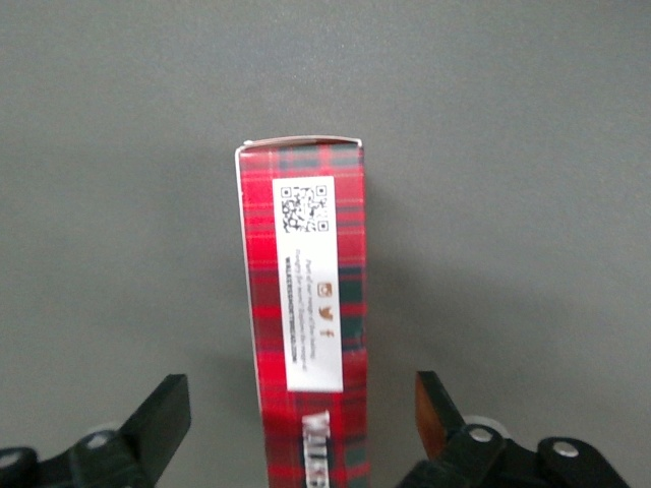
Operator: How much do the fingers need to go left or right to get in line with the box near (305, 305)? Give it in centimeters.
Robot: I'd say 0.4 centimetres to the right.
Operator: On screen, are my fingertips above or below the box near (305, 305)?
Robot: In the picture, the fingertips are below the box near (305, 305).
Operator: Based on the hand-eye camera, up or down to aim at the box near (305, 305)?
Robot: Looks like up.
